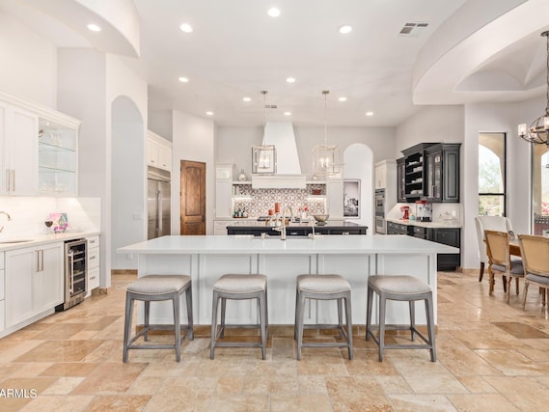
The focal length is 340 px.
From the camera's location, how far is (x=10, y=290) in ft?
10.7

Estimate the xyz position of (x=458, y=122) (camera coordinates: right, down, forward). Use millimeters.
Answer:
(3549, -1616, 6475)

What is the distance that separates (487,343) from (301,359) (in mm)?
1787

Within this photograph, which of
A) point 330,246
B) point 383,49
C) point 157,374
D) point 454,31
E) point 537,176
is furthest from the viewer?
point 537,176

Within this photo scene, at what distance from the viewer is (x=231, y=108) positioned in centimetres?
736

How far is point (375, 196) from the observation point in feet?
30.6

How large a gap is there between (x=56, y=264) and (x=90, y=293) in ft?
2.77

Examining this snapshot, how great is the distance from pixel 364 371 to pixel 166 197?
5.60 meters

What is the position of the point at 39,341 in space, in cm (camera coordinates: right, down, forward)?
(-221, 127, 320)

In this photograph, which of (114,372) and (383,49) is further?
(383,49)

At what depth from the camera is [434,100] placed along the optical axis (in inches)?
227

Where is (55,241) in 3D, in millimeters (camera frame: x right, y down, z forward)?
(-2499, 407, 3889)

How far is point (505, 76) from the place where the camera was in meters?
5.58

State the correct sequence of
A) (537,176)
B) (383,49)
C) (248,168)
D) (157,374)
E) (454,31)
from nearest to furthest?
(157,374) → (454,31) → (383,49) → (537,176) → (248,168)

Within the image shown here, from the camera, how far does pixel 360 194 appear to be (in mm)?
11127

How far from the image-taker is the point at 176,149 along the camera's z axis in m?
7.64

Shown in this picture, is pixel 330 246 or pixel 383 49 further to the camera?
pixel 383 49

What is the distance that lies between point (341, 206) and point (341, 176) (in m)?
0.79

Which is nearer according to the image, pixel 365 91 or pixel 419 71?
pixel 419 71

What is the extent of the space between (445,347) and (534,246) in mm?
1880

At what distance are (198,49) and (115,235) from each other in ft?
11.3

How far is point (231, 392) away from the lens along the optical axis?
2.30 meters

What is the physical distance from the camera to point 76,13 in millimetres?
3097
